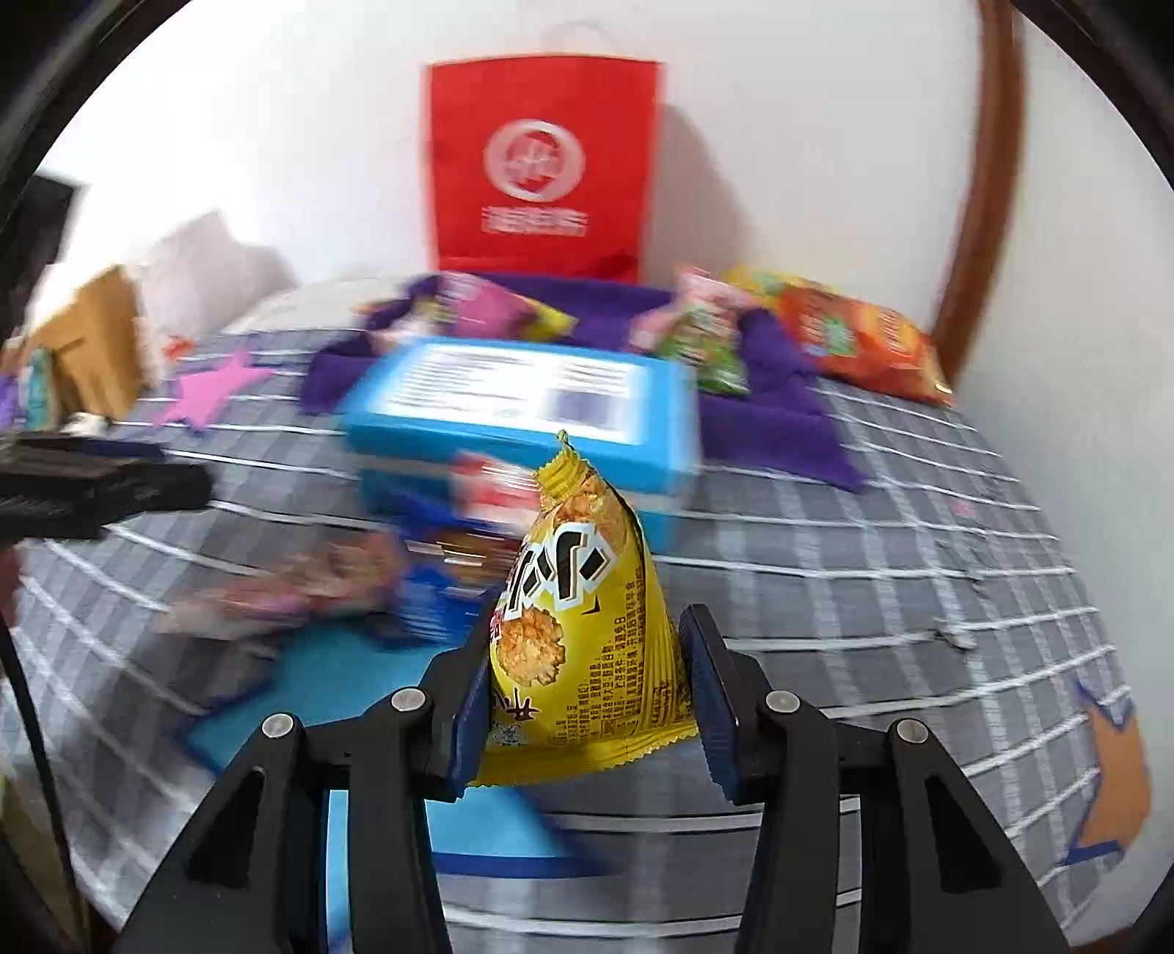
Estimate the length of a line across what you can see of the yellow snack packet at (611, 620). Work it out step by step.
Real span ~ 3.8 cm
Edge pixels: (495, 605), (675, 629)
Span in pixels = sqrt((675 - 495)**2 + (629 - 605)**2) = 182 px
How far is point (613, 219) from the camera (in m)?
0.38
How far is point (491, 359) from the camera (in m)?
0.21
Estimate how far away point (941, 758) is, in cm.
5.1
